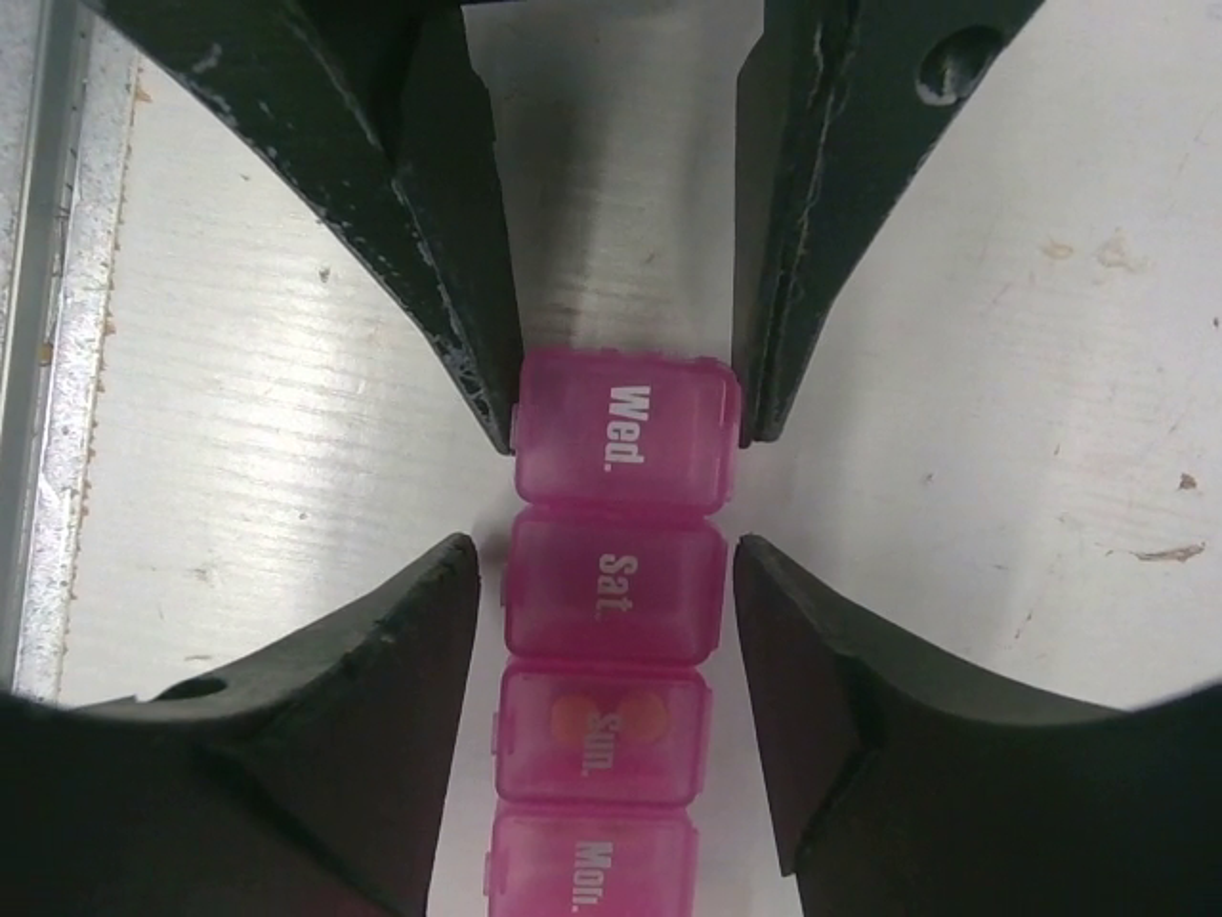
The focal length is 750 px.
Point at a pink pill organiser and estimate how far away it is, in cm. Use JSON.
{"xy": [600, 587], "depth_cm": 13.5}
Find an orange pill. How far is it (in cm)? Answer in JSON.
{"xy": [642, 711], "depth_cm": 13.6}
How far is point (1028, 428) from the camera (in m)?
0.160
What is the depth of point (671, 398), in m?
0.131
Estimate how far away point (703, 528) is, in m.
0.137
